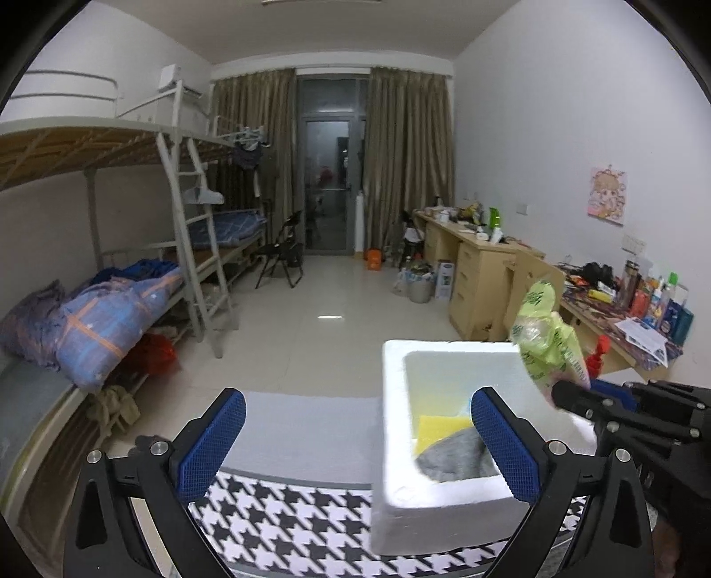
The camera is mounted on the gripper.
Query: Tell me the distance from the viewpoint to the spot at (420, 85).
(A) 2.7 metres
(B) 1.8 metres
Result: A
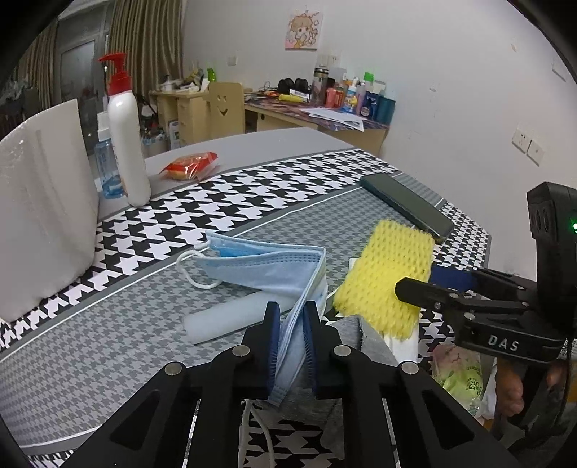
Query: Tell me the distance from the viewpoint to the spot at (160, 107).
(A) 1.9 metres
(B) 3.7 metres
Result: A
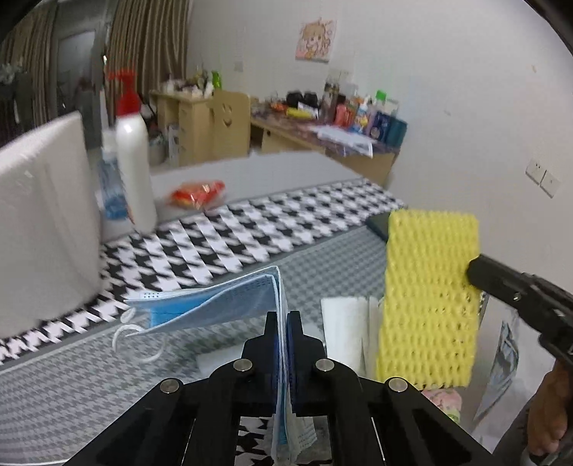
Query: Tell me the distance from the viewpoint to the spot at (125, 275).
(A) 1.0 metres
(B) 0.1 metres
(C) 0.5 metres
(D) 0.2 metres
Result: D
